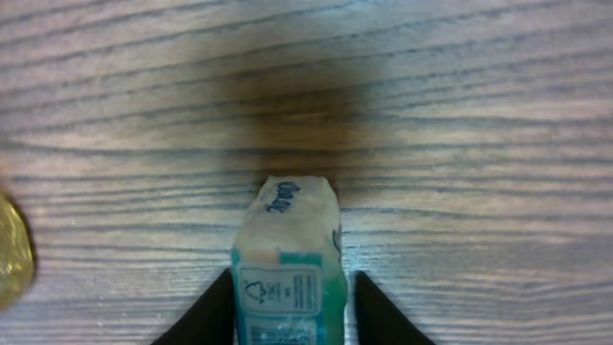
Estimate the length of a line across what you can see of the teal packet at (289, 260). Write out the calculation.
Actual size ~ 2.6 cm
Edges: (232, 260), (339, 260)
Size in the image = 339 - 232 = 107 px
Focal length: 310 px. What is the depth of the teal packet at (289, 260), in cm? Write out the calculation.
Distance = focal length * actual size / size in the image = 310 * 2.6 / 107 = 7.5 cm
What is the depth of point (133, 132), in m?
0.112
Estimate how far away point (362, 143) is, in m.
0.111
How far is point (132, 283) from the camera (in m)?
0.132
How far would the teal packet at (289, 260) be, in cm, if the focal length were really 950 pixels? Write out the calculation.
Distance = focal length * actual size / size in the image = 950 * 2.6 / 107 = 23.1 cm
